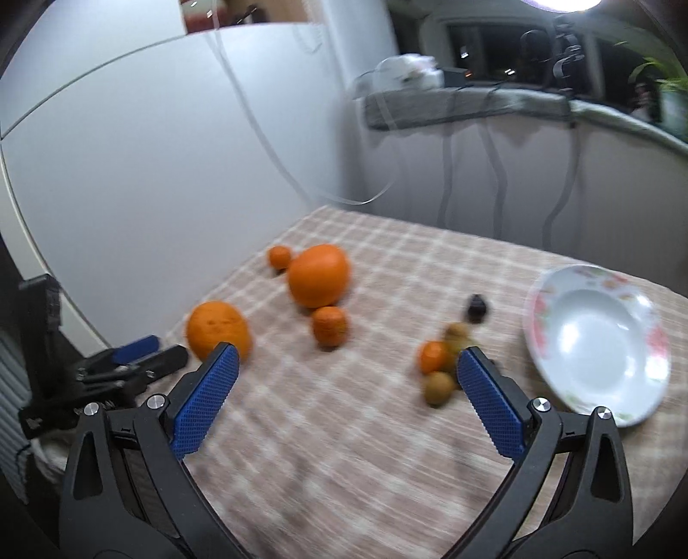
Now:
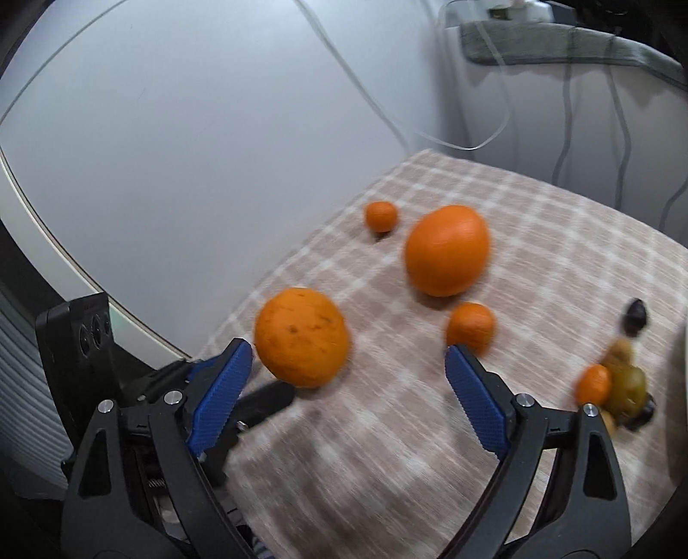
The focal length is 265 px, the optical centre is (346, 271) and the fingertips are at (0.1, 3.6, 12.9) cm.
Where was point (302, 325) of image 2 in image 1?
[217, 320]
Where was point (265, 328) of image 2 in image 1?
[192, 322]
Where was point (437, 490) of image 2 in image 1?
[314, 435]
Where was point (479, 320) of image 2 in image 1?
[331, 315]
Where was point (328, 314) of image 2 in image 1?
[236, 317]
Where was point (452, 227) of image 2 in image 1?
[319, 258]
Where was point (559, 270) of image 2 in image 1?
[409, 284]
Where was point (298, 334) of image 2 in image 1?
[214, 326]
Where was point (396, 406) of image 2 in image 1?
[282, 379]
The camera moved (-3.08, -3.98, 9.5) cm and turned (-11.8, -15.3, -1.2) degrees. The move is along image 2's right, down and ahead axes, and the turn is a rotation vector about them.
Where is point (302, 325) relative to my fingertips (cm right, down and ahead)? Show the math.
Same point in image 1: (217, 320)
Lens distortion: too large to triangulate
Depth ≈ 16.2 cm
Right of the camera = (x - centre x) · depth / focal length = (302 - 346) · 16.2 / 265 = -2.7 cm
Down from the camera = (y - centre y) · depth / focal length = (325 - 271) · 16.2 / 265 = 3.3 cm
Offset = (right, down, depth) - fingertips = (-2.7, 3.3, 16.2) - (0.1, 3.6, 12.9) = (-2.8, -0.3, 3.3) cm
Is that point where the fingertips would close? no
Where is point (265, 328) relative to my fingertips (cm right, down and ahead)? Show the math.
Same point in image 1: (192, 322)
Lens distortion: too large to triangulate
Depth ≈ 16.2 cm
Right of the camera ≈ -5.1 cm
Down from the camera ≈ 3.7 cm
Offset = (right, down, depth) - fingertips = (-5.1, 3.7, 16.2) - (0.1, 3.6, 12.9) = (-5.2, 0.1, 3.3) cm
Is that point where the fingertips would close? no
